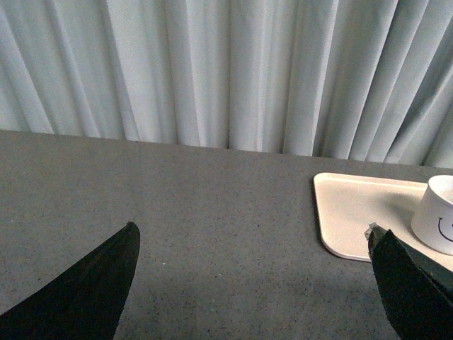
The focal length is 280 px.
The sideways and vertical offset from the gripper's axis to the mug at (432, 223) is 287 mm right and 193 mm down.
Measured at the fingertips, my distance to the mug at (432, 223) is 418 mm.
